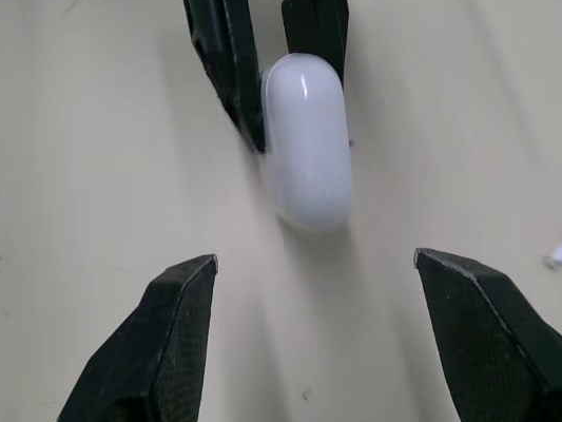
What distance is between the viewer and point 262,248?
0.179 meters

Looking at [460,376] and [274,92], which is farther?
[274,92]

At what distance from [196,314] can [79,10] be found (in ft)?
0.658

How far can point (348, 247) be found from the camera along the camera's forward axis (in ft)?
0.597

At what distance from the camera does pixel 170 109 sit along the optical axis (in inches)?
7.72

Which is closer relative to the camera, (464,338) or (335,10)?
(464,338)

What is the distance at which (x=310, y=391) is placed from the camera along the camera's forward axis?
162 millimetres

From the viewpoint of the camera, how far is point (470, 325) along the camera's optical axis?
0.074 meters

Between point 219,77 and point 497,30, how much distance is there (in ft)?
0.610

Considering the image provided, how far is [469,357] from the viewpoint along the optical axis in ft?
0.243

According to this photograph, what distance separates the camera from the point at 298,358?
0.166 meters

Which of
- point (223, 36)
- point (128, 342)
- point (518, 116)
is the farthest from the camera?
point (518, 116)

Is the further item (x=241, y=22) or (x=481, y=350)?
(x=241, y=22)

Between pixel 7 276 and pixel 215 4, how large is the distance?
0.457 feet

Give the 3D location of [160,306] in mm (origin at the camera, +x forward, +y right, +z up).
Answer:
(71, -21, -17)

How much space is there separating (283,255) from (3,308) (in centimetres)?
11.7

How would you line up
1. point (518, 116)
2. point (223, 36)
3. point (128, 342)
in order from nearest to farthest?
point (128, 342), point (223, 36), point (518, 116)

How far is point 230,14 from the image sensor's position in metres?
0.122

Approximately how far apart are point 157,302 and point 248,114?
68mm

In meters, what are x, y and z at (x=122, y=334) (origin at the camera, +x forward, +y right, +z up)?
(0.066, -0.026, -0.020)

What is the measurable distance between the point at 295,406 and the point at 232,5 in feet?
0.473

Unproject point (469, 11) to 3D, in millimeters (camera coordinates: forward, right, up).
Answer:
(231, 105, 112)

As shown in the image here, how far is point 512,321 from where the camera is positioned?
65mm
